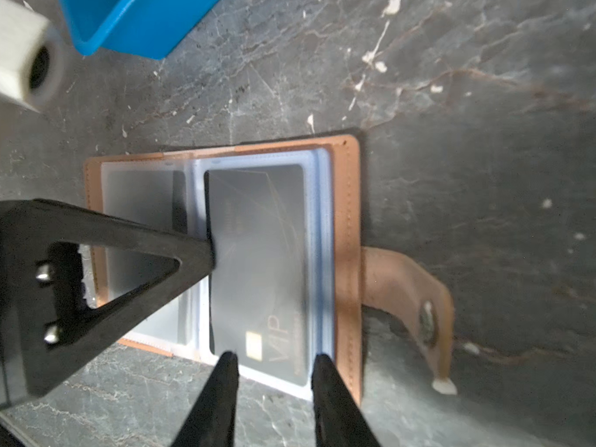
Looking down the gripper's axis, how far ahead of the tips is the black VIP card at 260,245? Approx. 1.8 in.
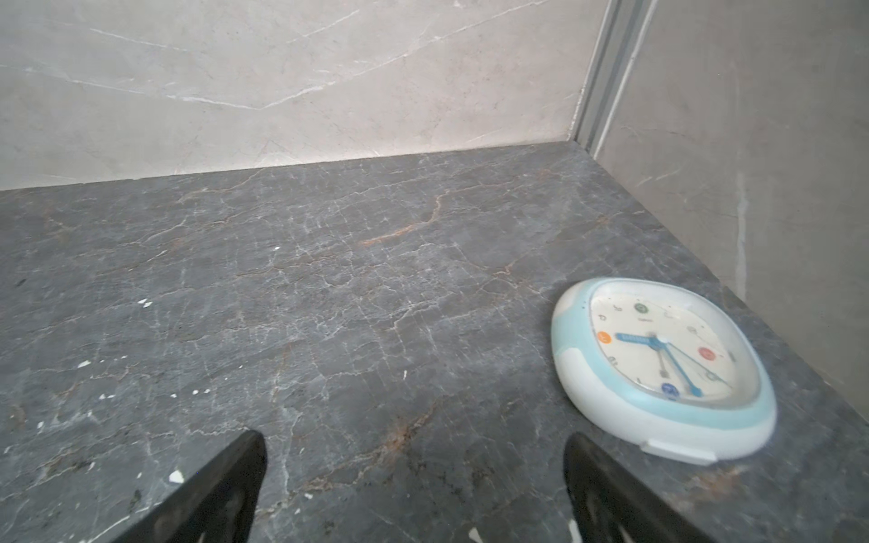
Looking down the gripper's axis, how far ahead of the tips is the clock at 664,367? Approx. 2.4 in.
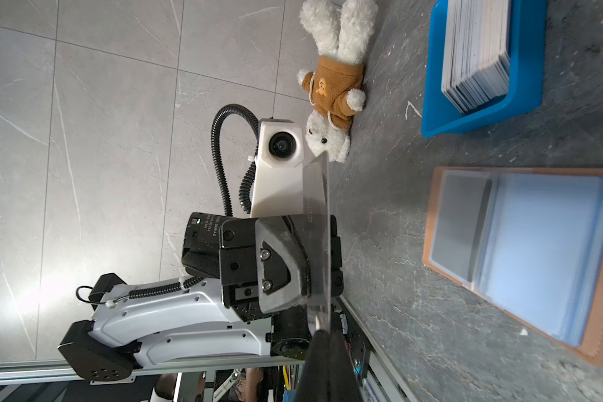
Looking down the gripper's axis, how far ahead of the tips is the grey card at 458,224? Approx. 5.4 in.
